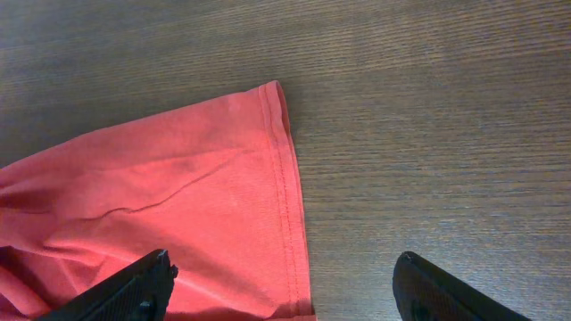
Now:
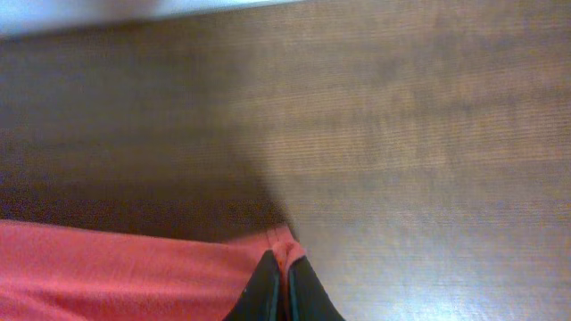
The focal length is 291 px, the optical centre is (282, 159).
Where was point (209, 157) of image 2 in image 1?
[186, 70]
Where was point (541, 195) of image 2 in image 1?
[557, 89]
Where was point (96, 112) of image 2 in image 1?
[73, 33]
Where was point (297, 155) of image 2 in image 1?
[279, 62]
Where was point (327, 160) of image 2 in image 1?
[312, 65]
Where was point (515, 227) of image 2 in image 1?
[527, 127]
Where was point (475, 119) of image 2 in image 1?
[475, 12]
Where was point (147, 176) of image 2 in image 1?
[121, 94]
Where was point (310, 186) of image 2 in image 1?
[293, 94]
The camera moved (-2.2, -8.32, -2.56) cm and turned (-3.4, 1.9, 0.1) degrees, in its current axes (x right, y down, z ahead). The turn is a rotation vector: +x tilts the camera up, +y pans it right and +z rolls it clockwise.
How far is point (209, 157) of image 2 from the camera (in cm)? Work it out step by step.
Same point in image 1: (186, 70)
Lens distortion: small
With the camera's turn undone = (186, 70) rotated by (3.4, -1.9, -0.1) degrees = (173, 50)
Shift in y = 50 - 157 = -107 px
Pixels from centre = 50 - 159 = -109 px
Depth = (focal length * move down - pixels from centre * move ahead) / shift = (291 * (-8.32) - (-109) * (-2.56)) / (-107) = (-2421.12 - 279.04) / (-107) = -2700.16 / (-107) = 25.2 cm
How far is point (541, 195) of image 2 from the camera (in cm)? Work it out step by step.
Same point in image 1: (557, 89)
Lens distortion: small
With the camera's turn undone = (557, 89) rotated by (3.4, -1.9, -0.1) degrees = (543, 72)
Shift in y = 72 - 195 = -123 px
Pixels from centre = 72 - 159 = -87 px
Depth = (focal length * move down - pixels from centre * move ahead) / shift = (291 * (-8.32) - (-87) * (-2.56)) / (-123) = (-2421.12 - 222.72) / (-123) = -2643.84 / (-123) = 21.5 cm
